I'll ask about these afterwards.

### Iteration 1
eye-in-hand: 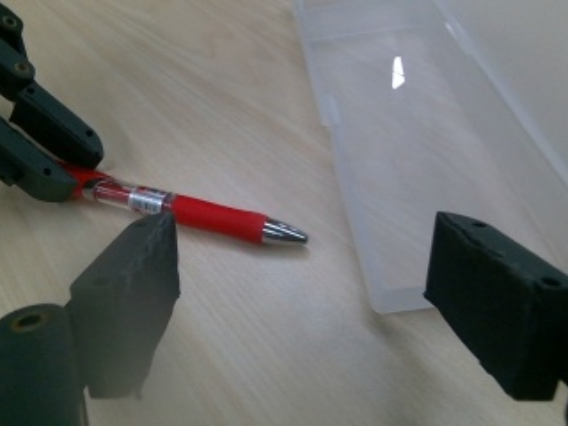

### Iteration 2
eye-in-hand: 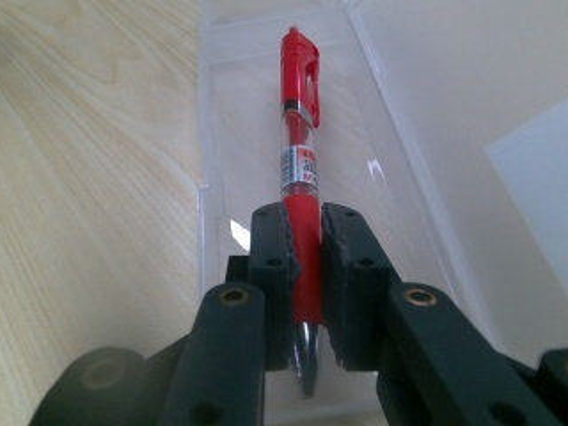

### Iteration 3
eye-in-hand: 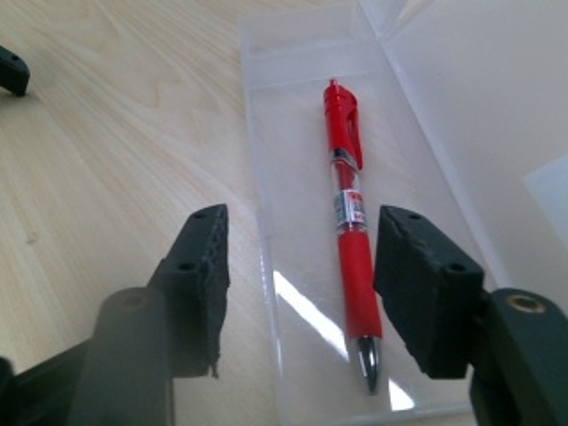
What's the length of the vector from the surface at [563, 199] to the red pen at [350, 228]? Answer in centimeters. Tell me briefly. It comes to 6.6 centimetres.
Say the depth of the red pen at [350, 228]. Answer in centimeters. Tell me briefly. I'd say 14.6 centimetres.
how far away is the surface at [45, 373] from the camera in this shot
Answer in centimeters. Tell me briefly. The depth is 6.0 centimetres.
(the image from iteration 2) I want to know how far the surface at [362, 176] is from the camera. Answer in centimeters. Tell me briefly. 15.2 centimetres from the camera.
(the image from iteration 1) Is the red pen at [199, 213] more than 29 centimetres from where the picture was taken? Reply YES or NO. NO
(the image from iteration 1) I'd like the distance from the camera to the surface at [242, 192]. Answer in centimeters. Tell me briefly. Around 16.4 centimetres.
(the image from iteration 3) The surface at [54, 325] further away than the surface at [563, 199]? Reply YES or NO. YES
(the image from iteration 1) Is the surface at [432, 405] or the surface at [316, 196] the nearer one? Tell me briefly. Looks like the surface at [432, 405].
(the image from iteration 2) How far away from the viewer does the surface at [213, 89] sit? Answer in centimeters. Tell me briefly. 18.8 centimetres from the camera.
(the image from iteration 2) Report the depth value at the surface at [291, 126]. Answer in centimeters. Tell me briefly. Looks like 11.8 centimetres.
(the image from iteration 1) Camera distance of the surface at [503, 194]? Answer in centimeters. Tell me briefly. 15.5 centimetres from the camera.
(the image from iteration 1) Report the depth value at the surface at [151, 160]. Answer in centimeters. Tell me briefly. Approximately 17.9 centimetres.
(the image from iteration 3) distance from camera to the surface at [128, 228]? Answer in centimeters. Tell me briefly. It's 16.6 centimetres away.
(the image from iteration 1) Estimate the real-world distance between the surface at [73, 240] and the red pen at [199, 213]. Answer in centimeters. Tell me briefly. About 5.6 centimetres, straight-line.
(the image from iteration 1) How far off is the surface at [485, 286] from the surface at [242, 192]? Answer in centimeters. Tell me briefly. 10.6 centimetres
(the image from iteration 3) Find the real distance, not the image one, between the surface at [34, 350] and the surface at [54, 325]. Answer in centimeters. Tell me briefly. Approximately 1.0 centimetres.
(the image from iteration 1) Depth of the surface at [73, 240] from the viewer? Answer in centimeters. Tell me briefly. Approximately 15.5 centimetres.
